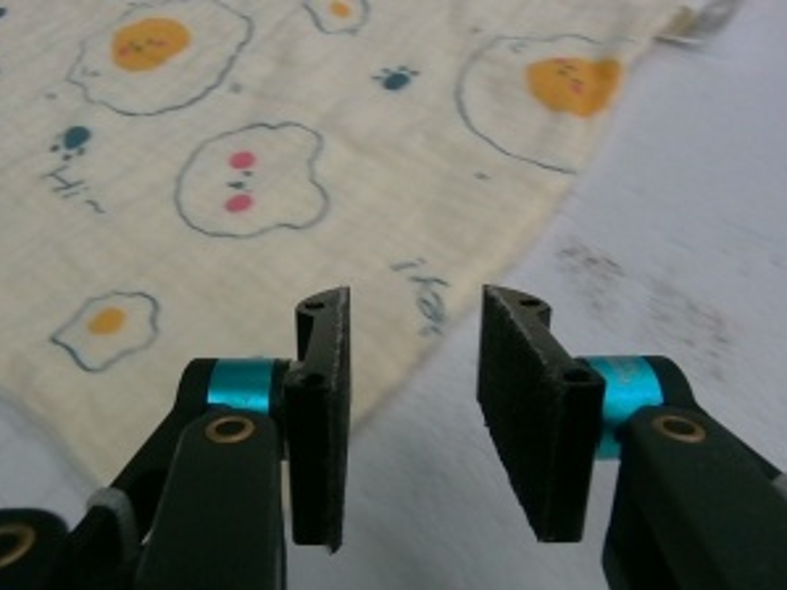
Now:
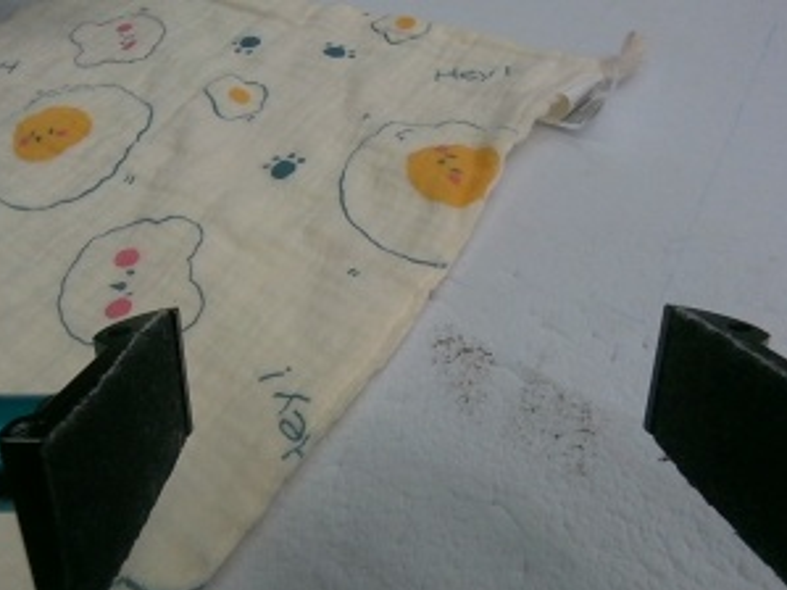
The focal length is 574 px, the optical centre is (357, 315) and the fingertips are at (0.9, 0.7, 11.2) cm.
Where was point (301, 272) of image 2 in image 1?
[426, 176]
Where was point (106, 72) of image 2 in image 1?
out of view
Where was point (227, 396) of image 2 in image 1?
[362, 281]
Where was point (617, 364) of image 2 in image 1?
[747, 280]
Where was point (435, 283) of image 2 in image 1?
[563, 189]
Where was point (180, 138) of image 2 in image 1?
[284, 50]
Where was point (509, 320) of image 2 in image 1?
[636, 232]
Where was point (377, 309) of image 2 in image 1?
[508, 209]
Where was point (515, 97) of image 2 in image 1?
[633, 10]
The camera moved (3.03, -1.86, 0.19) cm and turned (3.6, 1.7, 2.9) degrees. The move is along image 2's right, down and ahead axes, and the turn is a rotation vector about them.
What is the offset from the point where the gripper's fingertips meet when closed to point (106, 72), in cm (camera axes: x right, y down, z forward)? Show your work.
In image 1: out of view, so can't triangulate
Depth ≈ 27.4 cm
Right of the camera ≈ -12.1 cm
Down from the camera ≈ -11.7 cm
Offset = (right, down, depth) - fingertips = (-12.1, -11.7, 27.4) - (0.9, 0.7, 11.2) = (-13.0, -12.4, 16.2) cm
If I closed now, would that point be between the fingertips? no
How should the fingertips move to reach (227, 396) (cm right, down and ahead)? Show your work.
In image 1: (362, 281)
Lens distortion: small
Corrected for the turn = (362, 281) rotated by (-3.6, -1.7, -2.9) degrees = (344, 317)
Parallax in x = 344 - 227 = 117 px
Pixels from centre = 344 - 357 = -13 px
Depth = (focal length * move right - pixels from centre * move ahead) / parallax = (574 * 3.03 - (-13) * 0.19) / 117 = (1739.22 - (-2.47)) / 117 = 1741.69 / 117 = 14.9 cm
Right of the camera = (x - centre x) * depth / focal length = (227 - 357) * 14.9 / 574 = -3.4 cm
Down from the camera = (y - centre y) * depth / focal length = (396 - 315) * 14.9 / 574 = 2.1 cm
Offset = (right, down, depth) - fingertips = (-3.4, 2.1, 14.9) - (0.9, 0.7, 11.2) = (-4.3, 1.4, 3.7) cm
If I closed now, would that point be between the fingertips? no
